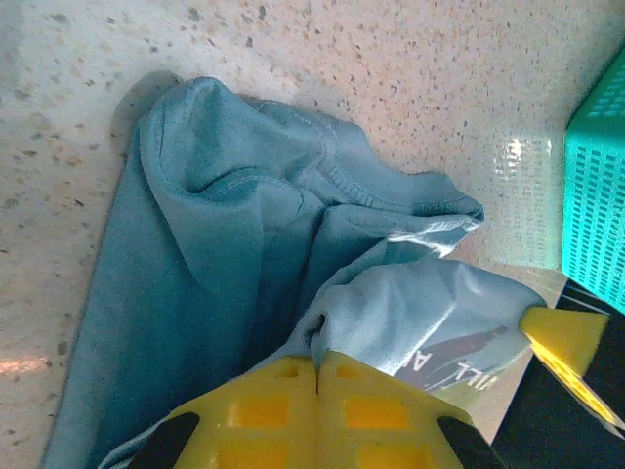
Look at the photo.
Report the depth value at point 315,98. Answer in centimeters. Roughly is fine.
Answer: 17
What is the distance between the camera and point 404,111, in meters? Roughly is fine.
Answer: 0.21
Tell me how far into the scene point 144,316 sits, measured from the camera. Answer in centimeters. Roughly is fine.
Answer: 14
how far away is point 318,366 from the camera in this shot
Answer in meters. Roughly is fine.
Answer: 0.08
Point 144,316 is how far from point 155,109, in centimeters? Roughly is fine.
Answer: 8
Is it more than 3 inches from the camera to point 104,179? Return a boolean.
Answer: true
